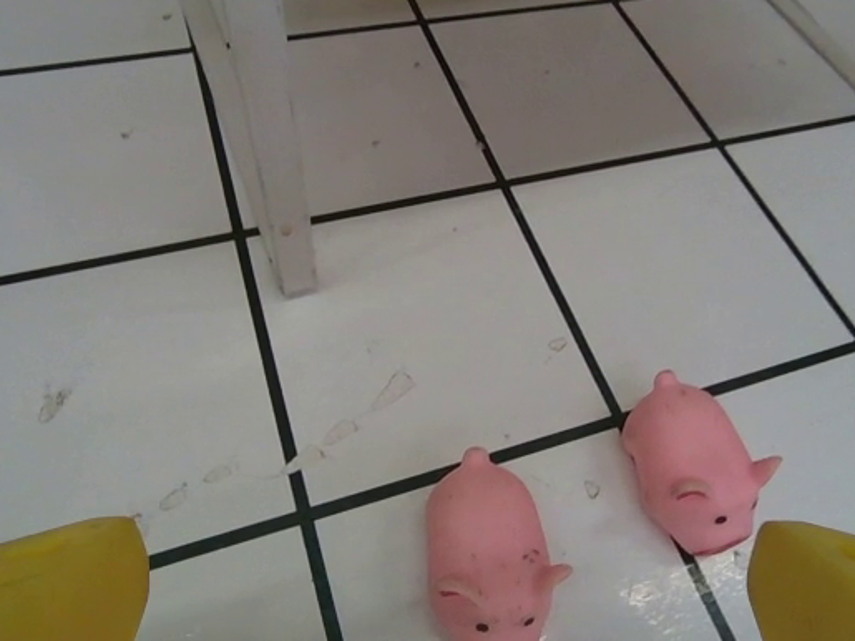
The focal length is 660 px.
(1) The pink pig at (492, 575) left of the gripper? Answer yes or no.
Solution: No
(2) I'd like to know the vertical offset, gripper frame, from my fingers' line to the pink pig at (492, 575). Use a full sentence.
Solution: In the wrist view, the vertical jog that puts the tool tip in line with the pink pig at (492, 575) is 5.1 centimeters down.
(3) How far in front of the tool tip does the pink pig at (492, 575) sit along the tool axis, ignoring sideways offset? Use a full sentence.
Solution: The forward distance from the fingertips along the approach axis to the pink pig at (492, 575) is 4.2 centimeters.
